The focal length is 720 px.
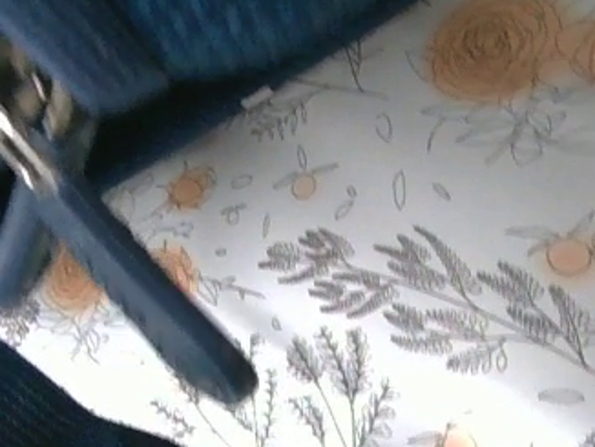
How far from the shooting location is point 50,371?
0.876ft

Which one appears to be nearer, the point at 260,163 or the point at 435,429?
the point at 435,429

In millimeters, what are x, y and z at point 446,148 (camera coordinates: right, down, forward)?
(47, -24, 229)

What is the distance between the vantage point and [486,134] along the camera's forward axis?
225 mm

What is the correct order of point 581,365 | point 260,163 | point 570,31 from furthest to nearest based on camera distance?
point 260,163 > point 570,31 > point 581,365

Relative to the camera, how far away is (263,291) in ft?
0.79

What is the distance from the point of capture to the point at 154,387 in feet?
0.80

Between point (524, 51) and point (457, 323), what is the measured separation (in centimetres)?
9.0

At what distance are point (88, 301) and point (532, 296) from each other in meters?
0.16

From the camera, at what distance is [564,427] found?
186 millimetres

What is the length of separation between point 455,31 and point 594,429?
0.13 meters

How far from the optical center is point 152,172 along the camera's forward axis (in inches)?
10.98

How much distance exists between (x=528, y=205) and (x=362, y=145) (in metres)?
0.06

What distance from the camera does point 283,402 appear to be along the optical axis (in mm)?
222

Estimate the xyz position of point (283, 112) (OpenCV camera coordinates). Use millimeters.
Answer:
(-5, -41, 263)

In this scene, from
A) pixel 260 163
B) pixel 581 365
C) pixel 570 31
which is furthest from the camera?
pixel 260 163

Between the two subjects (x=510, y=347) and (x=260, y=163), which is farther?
(x=260, y=163)

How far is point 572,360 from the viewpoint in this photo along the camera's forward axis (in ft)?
0.63

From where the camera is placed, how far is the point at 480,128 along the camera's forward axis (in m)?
0.23

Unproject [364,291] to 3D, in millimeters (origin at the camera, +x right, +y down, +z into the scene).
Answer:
(20, 21, 224)

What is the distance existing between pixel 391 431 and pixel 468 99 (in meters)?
0.11

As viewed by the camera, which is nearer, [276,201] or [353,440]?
[353,440]
